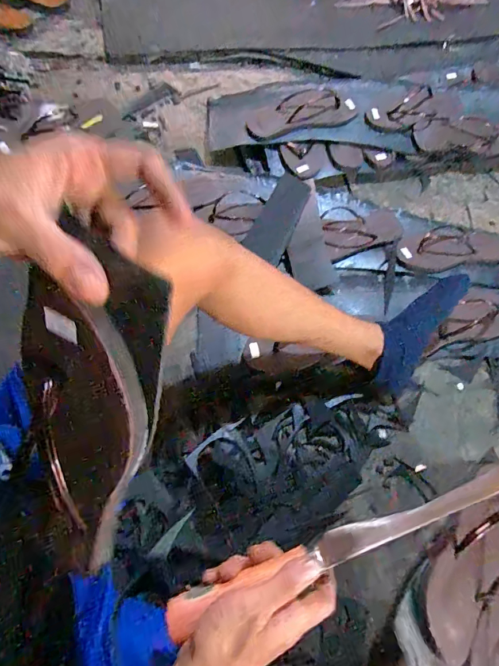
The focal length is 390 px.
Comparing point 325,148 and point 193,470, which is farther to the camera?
point 325,148

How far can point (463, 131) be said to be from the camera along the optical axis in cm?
83.4

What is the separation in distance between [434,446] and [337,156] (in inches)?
23.09

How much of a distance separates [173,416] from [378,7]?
126.9cm

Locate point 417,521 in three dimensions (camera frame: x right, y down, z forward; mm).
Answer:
(145, 162, 336)

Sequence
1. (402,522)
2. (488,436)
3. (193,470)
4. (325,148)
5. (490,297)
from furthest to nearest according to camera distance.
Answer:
1. (325,148)
2. (490,297)
3. (488,436)
4. (193,470)
5. (402,522)

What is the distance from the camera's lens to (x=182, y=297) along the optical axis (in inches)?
17.41

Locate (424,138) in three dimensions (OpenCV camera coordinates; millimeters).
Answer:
(382, -425, 824)

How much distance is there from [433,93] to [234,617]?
1.007 metres

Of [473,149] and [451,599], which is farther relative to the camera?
[473,149]

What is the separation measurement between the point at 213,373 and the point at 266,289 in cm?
21.5

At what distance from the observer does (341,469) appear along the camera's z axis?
574 mm

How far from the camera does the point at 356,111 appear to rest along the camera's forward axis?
81.0 cm

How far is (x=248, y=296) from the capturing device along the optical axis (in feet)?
1.523

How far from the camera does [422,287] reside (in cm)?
70.1

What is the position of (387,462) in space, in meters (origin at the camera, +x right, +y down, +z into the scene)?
(0.208, 0.194, 0.587)

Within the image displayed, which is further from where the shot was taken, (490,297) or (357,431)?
(490,297)

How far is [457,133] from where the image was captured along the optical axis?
2.736ft

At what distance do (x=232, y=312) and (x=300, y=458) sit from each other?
251mm

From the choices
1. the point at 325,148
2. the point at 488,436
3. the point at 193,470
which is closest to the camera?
the point at 193,470

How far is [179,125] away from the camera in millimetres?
847

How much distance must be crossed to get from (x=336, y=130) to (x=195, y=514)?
0.760 meters

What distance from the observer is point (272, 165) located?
2.563ft
